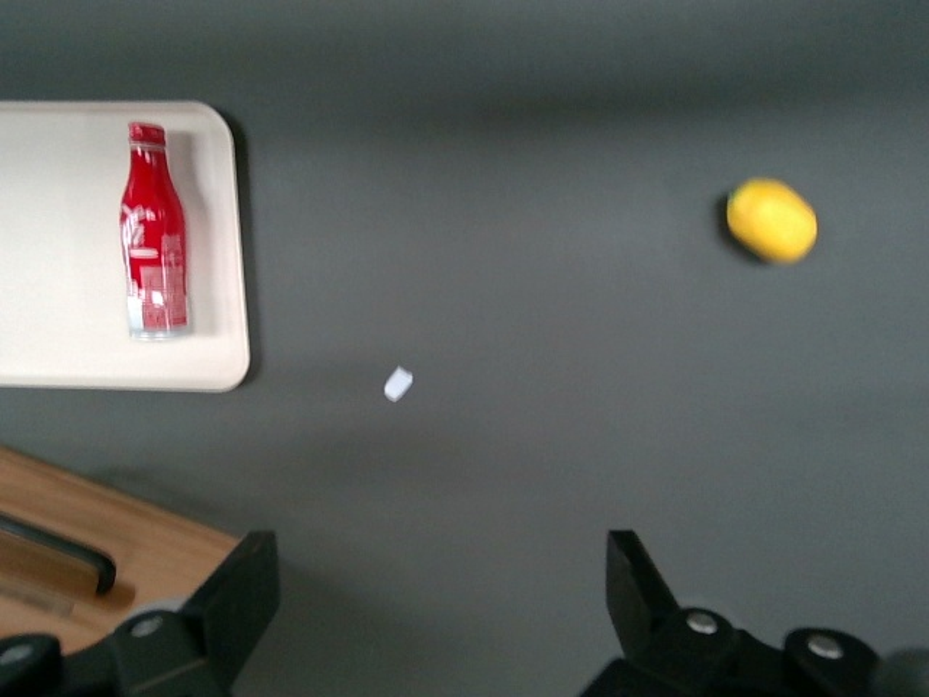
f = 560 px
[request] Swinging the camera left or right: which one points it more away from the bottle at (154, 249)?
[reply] right
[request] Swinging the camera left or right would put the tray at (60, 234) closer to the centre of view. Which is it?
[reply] left
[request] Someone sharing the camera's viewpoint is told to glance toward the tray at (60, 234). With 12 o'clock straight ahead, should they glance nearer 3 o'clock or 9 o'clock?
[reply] 9 o'clock
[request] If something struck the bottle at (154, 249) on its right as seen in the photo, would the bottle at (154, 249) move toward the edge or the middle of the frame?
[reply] the edge
